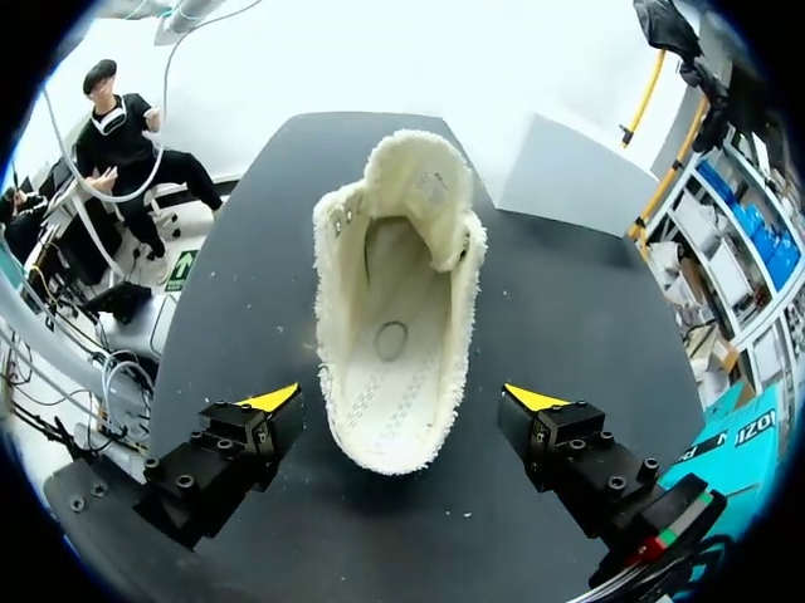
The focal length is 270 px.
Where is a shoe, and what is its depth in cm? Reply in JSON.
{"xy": [398, 233], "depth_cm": 25.1}
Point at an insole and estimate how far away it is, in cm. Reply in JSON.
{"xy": [395, 361], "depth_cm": 17.7}
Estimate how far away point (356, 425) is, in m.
0.145
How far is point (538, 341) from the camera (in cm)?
21.3
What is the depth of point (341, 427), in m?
0.118
